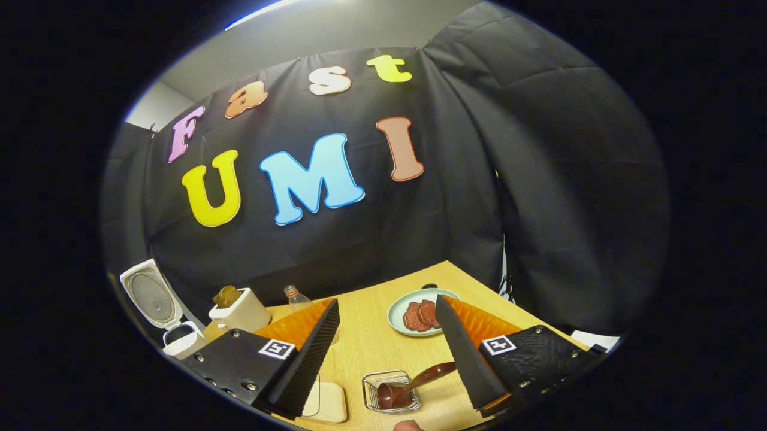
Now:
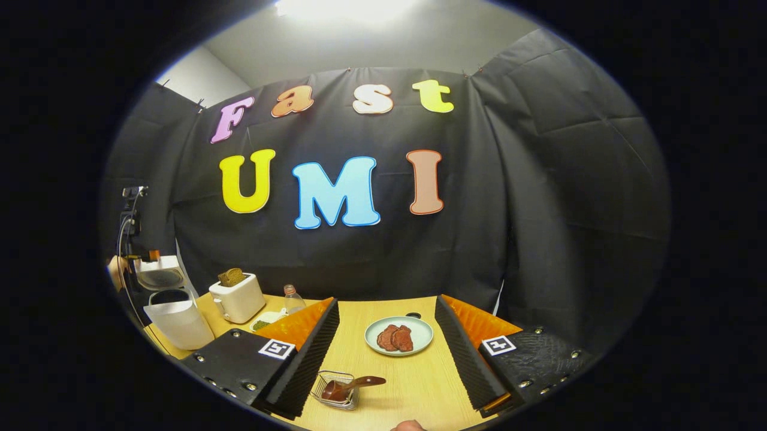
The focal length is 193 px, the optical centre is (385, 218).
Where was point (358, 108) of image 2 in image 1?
[315, 90]
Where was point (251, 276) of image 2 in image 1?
[247, 291]
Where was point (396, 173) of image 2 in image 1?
[369, 144]
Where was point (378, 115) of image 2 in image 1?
[337, 93]
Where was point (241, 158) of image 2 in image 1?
[202, 168]
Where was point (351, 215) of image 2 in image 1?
[333, 196]
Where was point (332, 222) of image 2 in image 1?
[315, 209]
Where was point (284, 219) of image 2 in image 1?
[264, 220]
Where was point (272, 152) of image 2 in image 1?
[233, 152]
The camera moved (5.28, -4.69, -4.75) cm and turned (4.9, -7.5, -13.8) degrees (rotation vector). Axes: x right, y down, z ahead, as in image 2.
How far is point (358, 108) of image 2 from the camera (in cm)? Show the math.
Same point in image 1: (315, 90)
Lens distortion: too large to triangulate
Estimated depth ≈ 75.4 cm
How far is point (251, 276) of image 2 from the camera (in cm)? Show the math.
Same point in image 1: (247, 291)
Lens distortion: too large to triangulate
Estimated depth ≈ 59.7 cm
